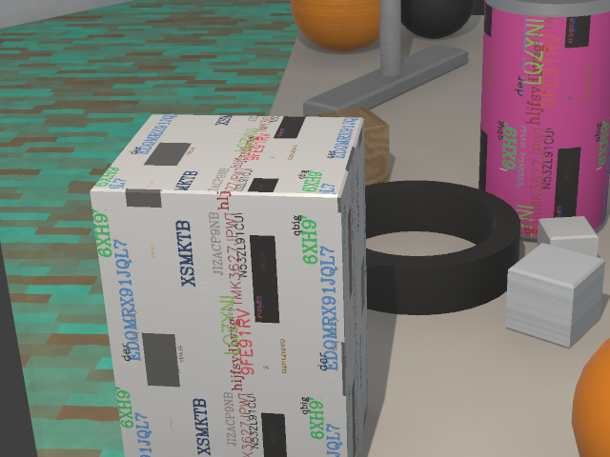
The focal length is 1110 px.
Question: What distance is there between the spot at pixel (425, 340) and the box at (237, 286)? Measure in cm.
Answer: Around 15.7 cm.

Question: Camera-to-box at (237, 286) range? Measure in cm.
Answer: 34.1 cm or so.

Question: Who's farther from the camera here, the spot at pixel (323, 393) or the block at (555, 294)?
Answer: Looks like the block at (555, 294).

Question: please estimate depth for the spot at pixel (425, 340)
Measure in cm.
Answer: Roughly 47.8 cm.

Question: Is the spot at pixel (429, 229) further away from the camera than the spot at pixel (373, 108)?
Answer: no

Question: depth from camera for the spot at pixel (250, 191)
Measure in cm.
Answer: Close to 32.8 cm.

